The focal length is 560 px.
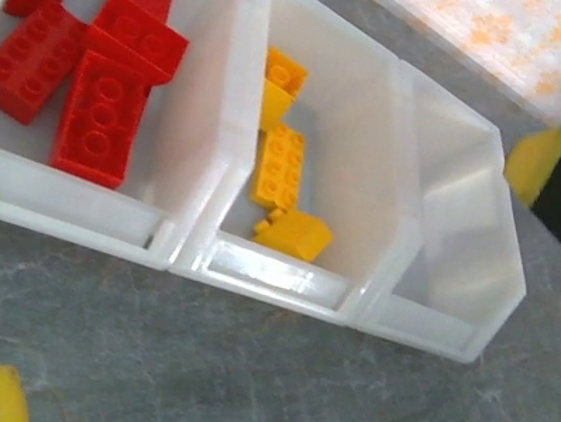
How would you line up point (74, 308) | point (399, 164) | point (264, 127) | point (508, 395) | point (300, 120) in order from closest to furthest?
point (74, 308) < point (399, 164) < point (264, 127) < point (300, 120) < point (508, 395)

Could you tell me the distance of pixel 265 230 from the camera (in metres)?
0.339

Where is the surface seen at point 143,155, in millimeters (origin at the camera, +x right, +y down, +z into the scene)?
(-78, -31, 315)

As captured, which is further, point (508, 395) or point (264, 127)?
point (508, 395)

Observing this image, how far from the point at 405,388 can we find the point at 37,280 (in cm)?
25.4

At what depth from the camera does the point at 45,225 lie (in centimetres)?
23.8

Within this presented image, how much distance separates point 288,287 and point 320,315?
3.3 centimetres

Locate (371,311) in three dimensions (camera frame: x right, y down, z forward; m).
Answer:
(0.054, 0.059, 0.331)

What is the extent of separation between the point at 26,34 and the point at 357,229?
21.3 cm

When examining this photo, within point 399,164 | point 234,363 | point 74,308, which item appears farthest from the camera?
point 399,164

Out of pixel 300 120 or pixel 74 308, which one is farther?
pixel 300 120

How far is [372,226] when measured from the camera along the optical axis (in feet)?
1.089

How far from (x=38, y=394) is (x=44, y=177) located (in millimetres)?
95

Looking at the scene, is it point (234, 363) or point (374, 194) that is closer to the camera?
point (234, 363)

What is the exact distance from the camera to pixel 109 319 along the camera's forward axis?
275 millimetres

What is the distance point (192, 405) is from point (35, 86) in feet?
0.581

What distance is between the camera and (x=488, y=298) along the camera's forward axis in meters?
0.391

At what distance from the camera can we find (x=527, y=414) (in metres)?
0.469

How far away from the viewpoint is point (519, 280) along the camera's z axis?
38.0cm

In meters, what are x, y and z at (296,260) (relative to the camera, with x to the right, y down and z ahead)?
(0.009, 0.027, 0.303)

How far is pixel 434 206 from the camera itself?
1.512 ft

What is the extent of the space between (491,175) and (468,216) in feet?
0.117

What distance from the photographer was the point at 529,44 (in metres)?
0.648
